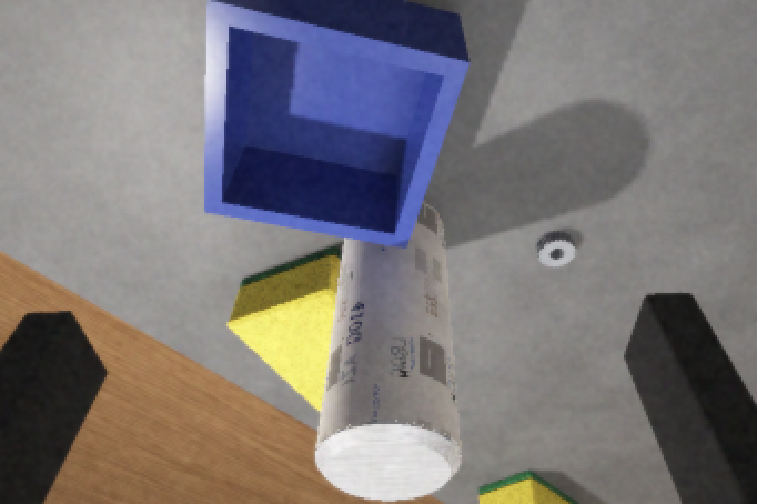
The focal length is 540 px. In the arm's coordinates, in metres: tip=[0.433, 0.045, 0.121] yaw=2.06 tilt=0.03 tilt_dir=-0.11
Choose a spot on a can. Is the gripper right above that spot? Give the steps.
Can: at (391, 369)
Going straight down, the gripper lands at: (386, 32)
Gap right in the picture ≈ 0.001 m
Gap up in the picture ≈ -0.084 m
Picture right, in the arm's axes = (cos(yaw), sin(yaw)) = (cos(2.06), sin(2.06)) = (-0.470, 0.883)
Picture up, in the arm's axes = (-sin(yaw), cos(yaw)) = (-0.883, -0.470)
Move = gap right × picture right + gap up × picture up = 0.001 × (-0.470, 0.883) + (-0.084) × (-0.883, -0.470) = (0.074, 0.040) m
Target = tip + move = (0.433, 0.045) + (0.074, 0.040) = (0.507, 0.085) m
Distance to move = √(0.074² + 0.040²) = 0.084 m
Lined up (within 0.02 m)? 0.084 ≥ 0.02, so no
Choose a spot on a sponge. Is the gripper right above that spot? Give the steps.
Sponge: at (291, 318)
Going straight down, the gripper lands at: (386, 32)
Gap right in the picture ≈ -0.057 m
Gap up in the picture ≈ -0.144 m
Picture right, in the arm's axes = (cos(yaw), sin(yaw)) = (cos(2.06), sin(2.06)) = (-0.470, 0.883)
Picture up, in the arm's axes = (-sin(yaw), cos(yaw)) = (-0.883, -0.470)
Move = gap right × picture right + gap up × picture up = -0.057 × (-0.470, 0.883) + (-0.144) × (-0.883, -0.470) = (0.154, 0.017) m
Target = tip + move = (0.433, 0.045) + (0.154, 0.017) = (0.587, 0.062) m
Distance to move = √(0.154² + 0.017²) = 0.155 m
Lined up (within 0.02 m)? 0.155 ≥ 0.02, so no
